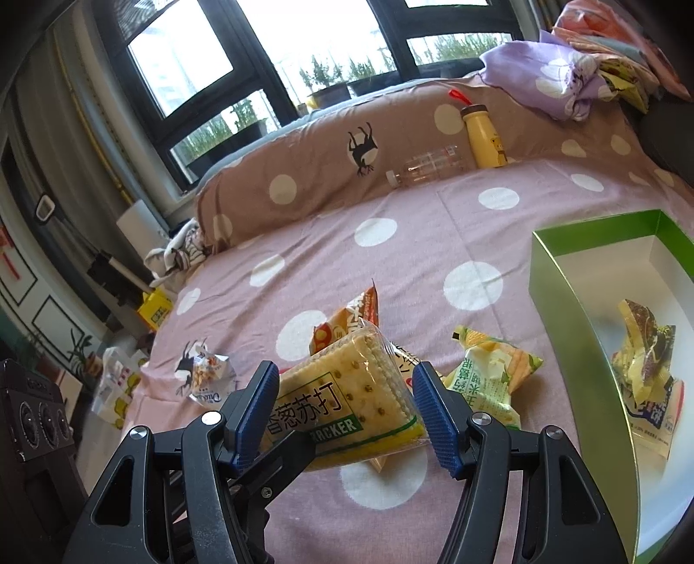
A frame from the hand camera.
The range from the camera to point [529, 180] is 13 in.
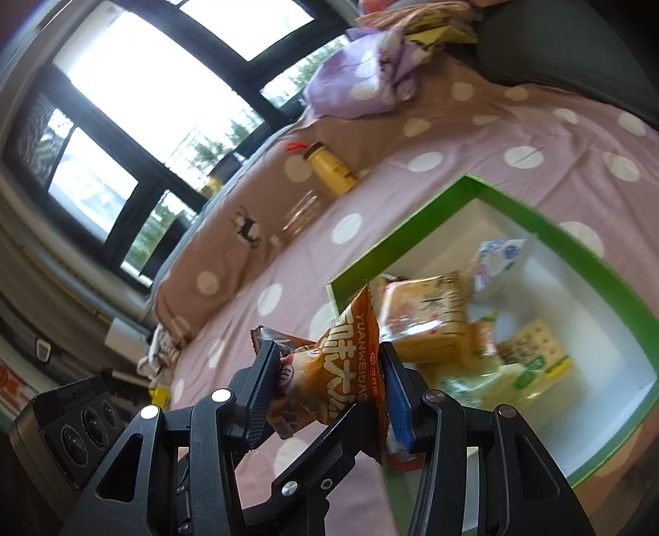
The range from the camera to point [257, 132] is 43 in.
